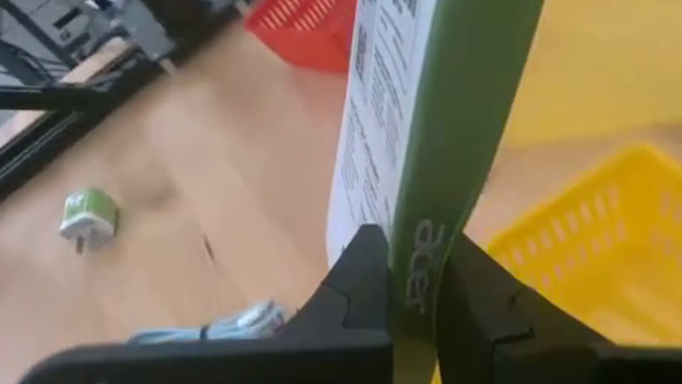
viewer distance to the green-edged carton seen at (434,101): 0.070 metres.
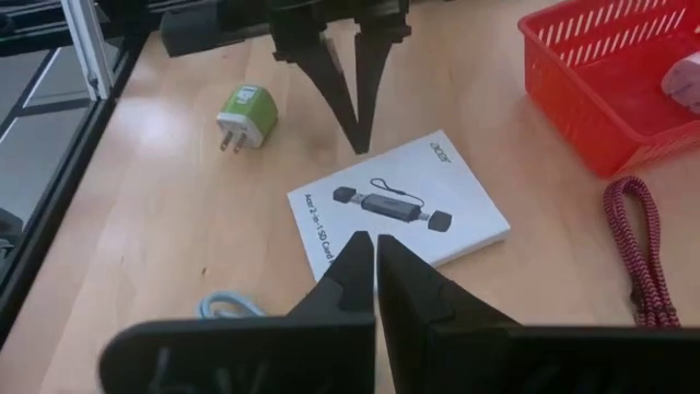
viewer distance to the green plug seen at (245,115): 0.269 metres.
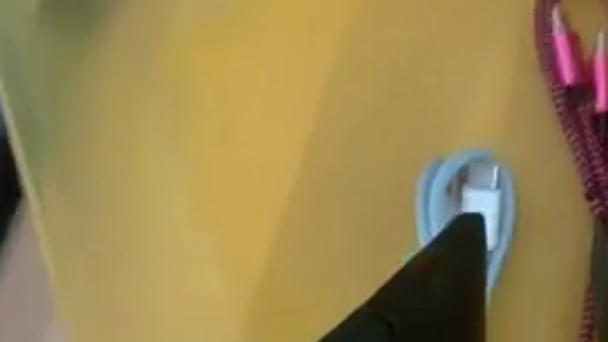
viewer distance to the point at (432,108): 0.222 metres.
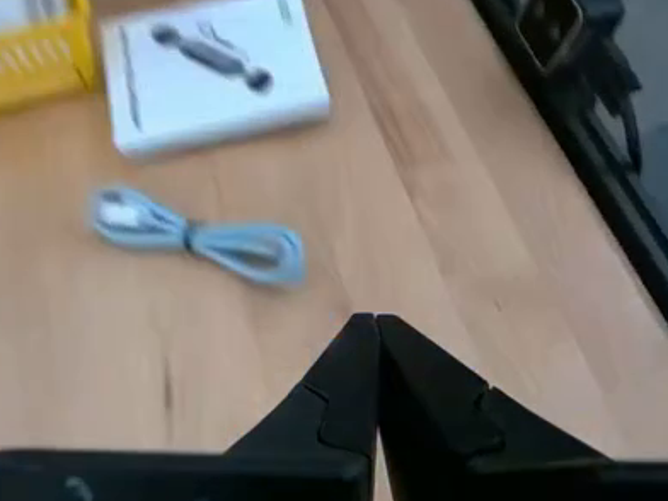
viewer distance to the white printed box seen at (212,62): 0.301 metres.
